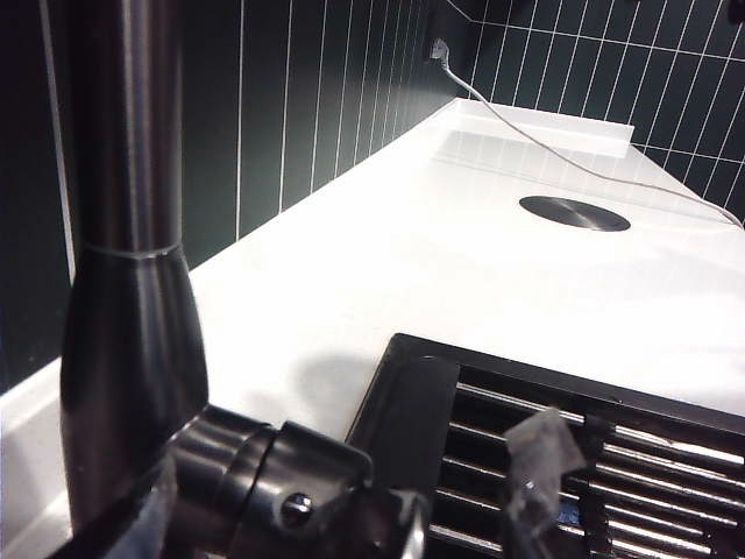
### If I want the fingers aimed exactly at the black ribbed drainer rack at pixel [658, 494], how do I shift them without going forward, in m?
0.190 m right, then 0.215 m down

### Does the faucet lie closer than 0.08 m to the tips of the claw? True or false?
true

### What is the remaining forward travel for the fingers to reach the black ribbed drainer rack, in m?
0.176 m

